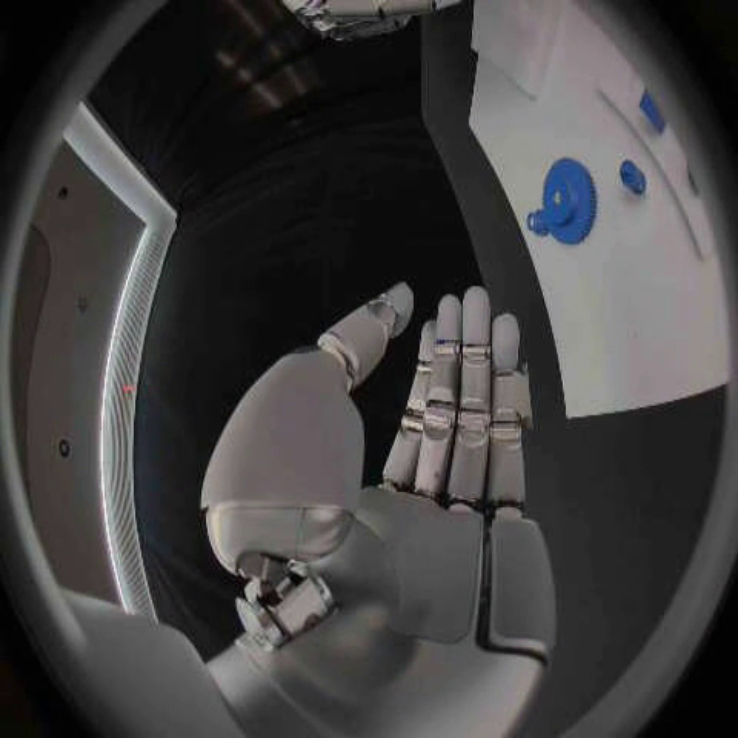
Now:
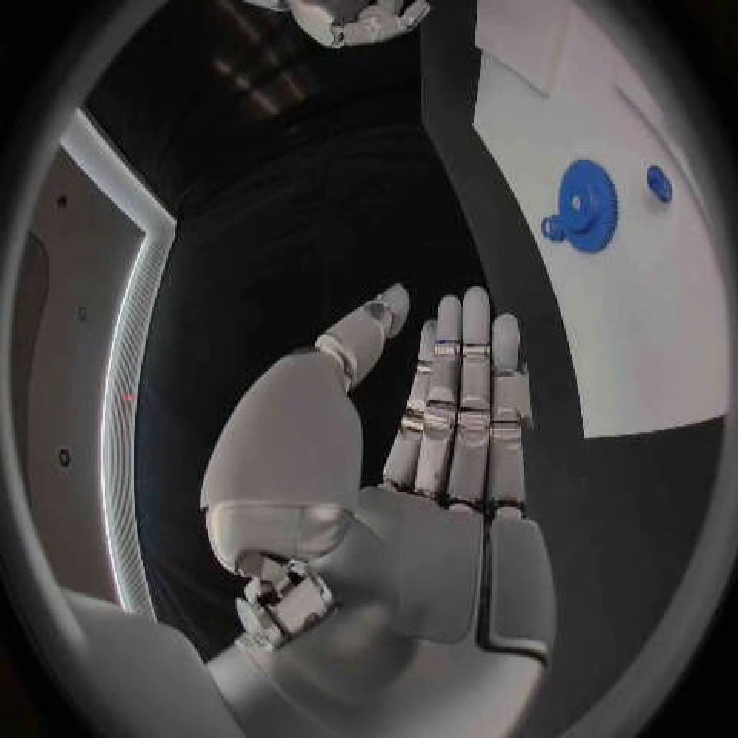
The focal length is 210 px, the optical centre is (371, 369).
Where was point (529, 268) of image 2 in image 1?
[518, 262]
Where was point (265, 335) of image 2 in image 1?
[265, 326]
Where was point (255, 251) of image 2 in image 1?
[257, 244]
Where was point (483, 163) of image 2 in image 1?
[477, 162]
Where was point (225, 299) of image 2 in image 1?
[226, 290]
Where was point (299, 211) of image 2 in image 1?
[300, 205]
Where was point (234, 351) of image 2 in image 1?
[234, 341]
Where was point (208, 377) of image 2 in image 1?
[208, 367]
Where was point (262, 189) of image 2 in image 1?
[263, 183]
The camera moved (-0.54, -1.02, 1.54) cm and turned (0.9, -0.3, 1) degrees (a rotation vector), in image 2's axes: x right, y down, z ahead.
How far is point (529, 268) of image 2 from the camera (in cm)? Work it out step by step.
Same point in image 1: (518, 262)
Lens distortion: too large to triangulate
Depth by eye ≈ 20.3 cm
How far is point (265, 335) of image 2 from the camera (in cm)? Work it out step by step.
Same point in image 1: (265, 326)
Lens distortion: too large to triangulate
Depth by eye ≈ 71.2 cm
